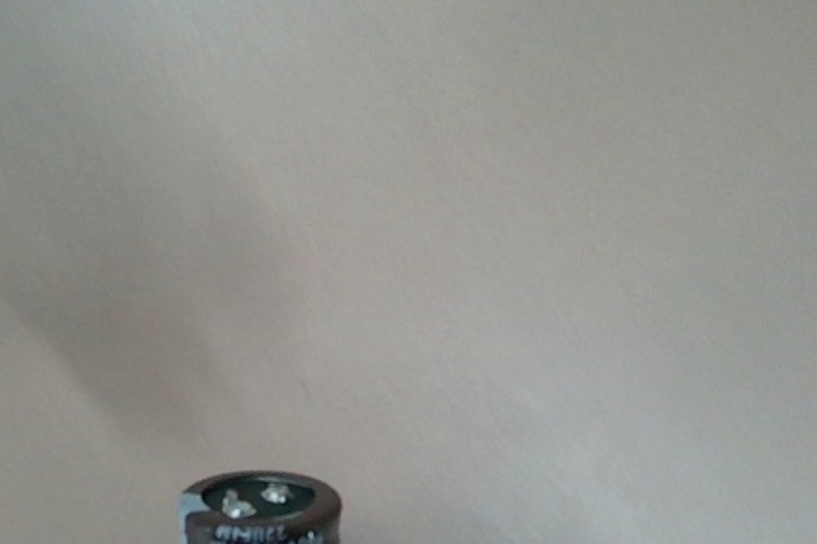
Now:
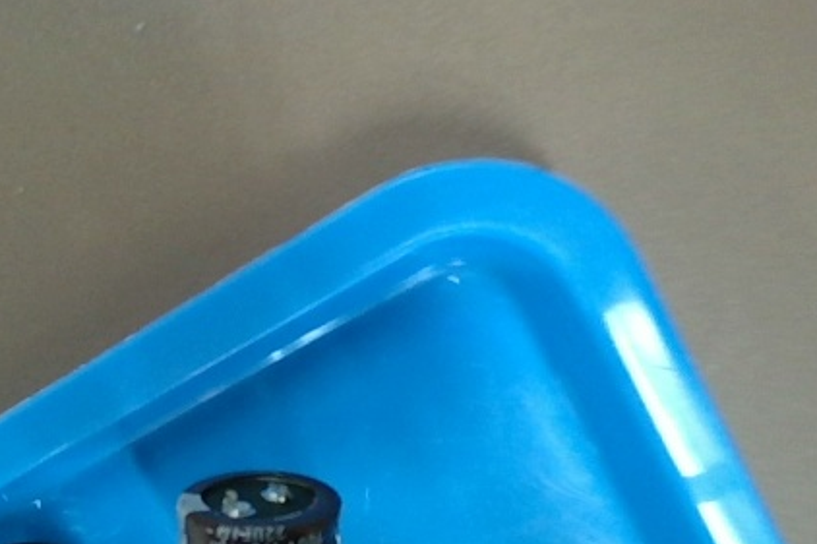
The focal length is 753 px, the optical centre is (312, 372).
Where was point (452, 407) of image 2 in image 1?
out of view
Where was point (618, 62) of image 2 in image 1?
[415, 530]
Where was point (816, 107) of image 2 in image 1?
[536, 539]
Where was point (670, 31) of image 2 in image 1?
[442, 510]
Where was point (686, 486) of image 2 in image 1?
out of view
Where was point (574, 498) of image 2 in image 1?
out of view
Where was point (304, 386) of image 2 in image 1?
out of view
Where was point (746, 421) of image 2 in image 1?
out of view
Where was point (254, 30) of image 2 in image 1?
hidden
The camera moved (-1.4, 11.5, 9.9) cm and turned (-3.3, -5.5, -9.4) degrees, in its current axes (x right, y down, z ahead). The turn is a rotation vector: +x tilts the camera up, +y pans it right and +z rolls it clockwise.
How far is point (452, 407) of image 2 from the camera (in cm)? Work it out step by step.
In image 1: out of view, so can't triangulate
Depth ≈ 18.7 cm
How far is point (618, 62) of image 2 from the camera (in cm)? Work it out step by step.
In image 1: (415, 530)
Lens distortion: small
Corrected for the turn = (415, 530) rotated by (3.3, 5.5, 9.4) degrees = (464, 508)
Parallax in y = 508 - 62 = 446 px
Pixels from centre = 508 - 372 = 136 px
Depth = (focal length * move down - pixels from centre * move ahead) / parallax = (753 * 11.5 - 136 * 9.9) / 446 = (8659.5 - 1346.4) / 446 = 7313.1 / 446 = 16.4 cm
